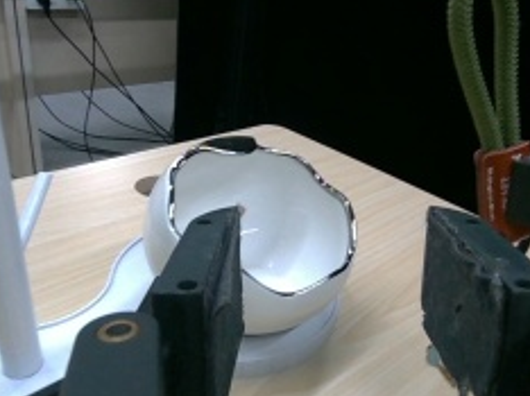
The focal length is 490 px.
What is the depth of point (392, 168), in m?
1.302
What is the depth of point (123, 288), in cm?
34.0
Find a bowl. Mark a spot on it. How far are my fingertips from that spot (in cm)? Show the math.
Where the fingertips would meet: pixel (336, 243), depth ~ 11.4 cm
Bowl: pixel (300, 231), depth ~ 36.4 cm
Ahead = object depth - fingertip depth = 36.4 - 11.4 = 25.0 cm
Right of the fingertips ~ -0.6 cm
Down from the fingertips ~ 0.8 cm
Straight-line distance = sqrt(ahead**2 + right**2 + down**2) = sqrt(25.0**2 + (-0.6)**2 + 0.8**2) = 25.0 cm
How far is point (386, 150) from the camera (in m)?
1.296
